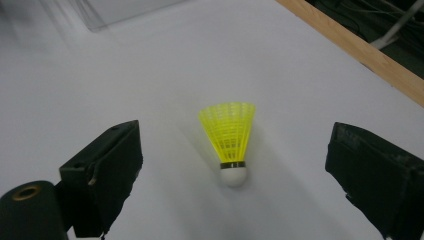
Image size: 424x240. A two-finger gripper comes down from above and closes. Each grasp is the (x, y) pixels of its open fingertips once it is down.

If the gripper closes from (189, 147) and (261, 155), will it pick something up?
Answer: Yes

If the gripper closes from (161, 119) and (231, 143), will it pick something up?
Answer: No

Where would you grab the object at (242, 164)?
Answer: [[202, 147], [254, 144]]

